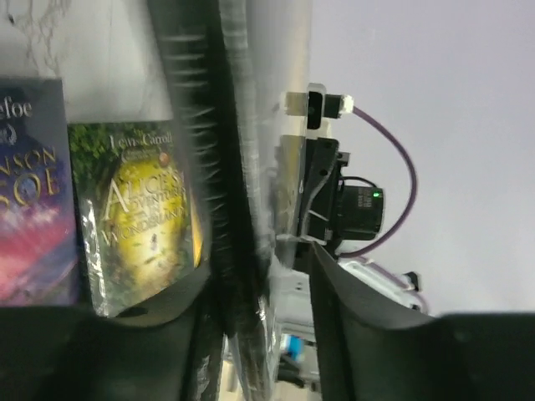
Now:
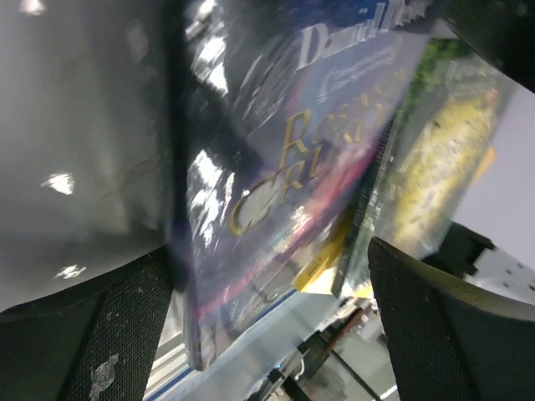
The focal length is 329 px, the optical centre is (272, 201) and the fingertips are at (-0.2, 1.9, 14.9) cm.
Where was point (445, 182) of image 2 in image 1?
[162, 225]
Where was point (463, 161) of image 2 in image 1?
[170, 207]
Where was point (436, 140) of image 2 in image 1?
[129, 192]
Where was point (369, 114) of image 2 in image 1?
[27, 182]
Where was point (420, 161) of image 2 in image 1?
[121, 210]
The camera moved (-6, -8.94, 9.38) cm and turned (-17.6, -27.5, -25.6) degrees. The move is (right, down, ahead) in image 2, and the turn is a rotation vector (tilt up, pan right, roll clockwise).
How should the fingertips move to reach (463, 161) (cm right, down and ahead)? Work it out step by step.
Match in image 1: (170, 207)
Lens distortion: small
Corrected for the turn = (170, 207) rotated by (17.6, 27.5, 25.6) degrees = (358, 95)
Shift in x = 358 − 463 = -105 px
Pixels from centre = 358 − 272 = 86 px
Depth = (focal length × move right − pixels from centre × move ahead) ÷ shift = (329 × (-6) − 86 × 9.38) ÷ (-105) = (-1974 − 806.68) ÷ (-105) = -2780.68 ÷ (-105) = 26.5 cm
Right of the camera ≈ 15.6 cm
Down from the camera ≈ -3.3 cm
From the fingertips = (right, down, depth) − fingertips = (15.6, -3.3, 26.5) − (-0.2, 1.9, 14.9) = (15.8, -5.2, 11.6) cm
Between the fingers? no
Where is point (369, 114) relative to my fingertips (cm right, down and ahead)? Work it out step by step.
Match in image 1: (27, 182)
Lens distortion: small
Corrected for the turn = (27, 182) rotated by (17.6, 27.5, 25.6) degrees = (252, 26)
Shift in x = 252 − 369 = -117 px
Pixels from centre = 252 − 272 = -20 px
Depth = (focal length × move right − pixels from centre × move ahead) ÷ shift = (329 × (-6) − (-20) × 9.38) ÷ (-117) = (-1974 − (-187.6)) ÷ (-117) = -1786.4 ÷ (-117) = 15.3 cm
Right of the camera = (x − centre x) × depth ÷ focal length = (369 − 272) × 15.3 ÷ 329 = 4.5 cm
Down from the camera = (y − centre y) × depth ÷ focal length = (114 − 201) × 15.3 ÷ 329 = -4.0 cm
From the fingertips = (right, down, depth) − fingertips = (4.5, -4.0, 15.3) − (-0.2, 1.9, 14.9) = (4.7, -5.9, 0.4) cm
Between the fingers? no
